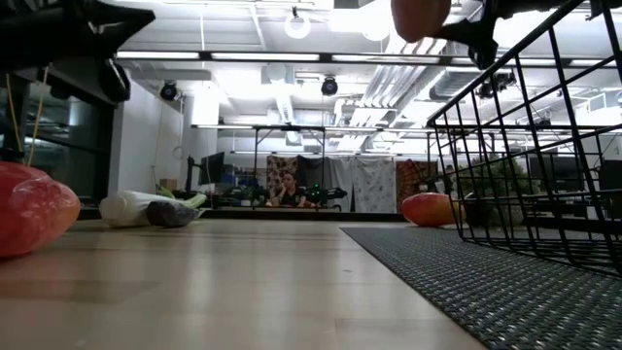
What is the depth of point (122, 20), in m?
0.401
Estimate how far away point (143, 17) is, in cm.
41.6
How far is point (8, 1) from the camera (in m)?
0.388
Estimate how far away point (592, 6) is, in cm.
39.6
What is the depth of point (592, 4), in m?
0.395
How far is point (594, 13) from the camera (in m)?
0.395
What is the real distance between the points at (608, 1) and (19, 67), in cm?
71.0
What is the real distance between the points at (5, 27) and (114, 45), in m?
0.107
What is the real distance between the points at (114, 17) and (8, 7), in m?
0.129
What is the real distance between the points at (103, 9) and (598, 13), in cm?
62.1
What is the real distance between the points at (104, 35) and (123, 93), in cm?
7.6
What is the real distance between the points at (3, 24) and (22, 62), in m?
0.042
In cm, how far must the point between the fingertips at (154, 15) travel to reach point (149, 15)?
0.9
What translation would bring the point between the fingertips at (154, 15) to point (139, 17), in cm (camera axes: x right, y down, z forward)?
-1.2, 1.0, -1.5
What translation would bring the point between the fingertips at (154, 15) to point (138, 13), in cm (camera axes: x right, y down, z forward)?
-1.1, 0.6, -1.8
